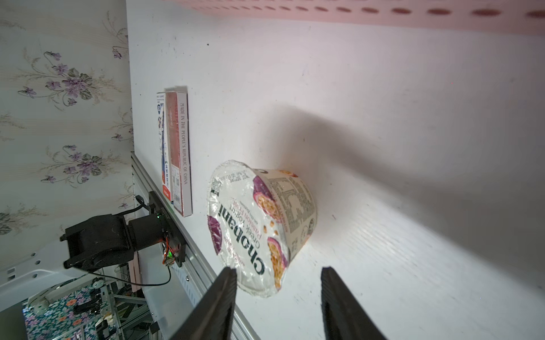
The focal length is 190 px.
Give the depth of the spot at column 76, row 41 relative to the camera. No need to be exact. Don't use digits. forty-six centimetres
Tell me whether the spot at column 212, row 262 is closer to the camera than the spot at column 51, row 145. yes
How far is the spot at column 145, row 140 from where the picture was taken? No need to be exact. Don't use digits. forty-eight centimetres
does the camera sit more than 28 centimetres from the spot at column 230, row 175 no
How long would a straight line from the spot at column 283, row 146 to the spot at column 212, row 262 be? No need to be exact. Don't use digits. twenty-four centimetres
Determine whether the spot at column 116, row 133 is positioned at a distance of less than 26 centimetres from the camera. no
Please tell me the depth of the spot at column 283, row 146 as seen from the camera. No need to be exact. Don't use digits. seventeen centimetres
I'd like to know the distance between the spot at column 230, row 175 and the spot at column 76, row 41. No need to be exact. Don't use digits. sixty-two centimetres
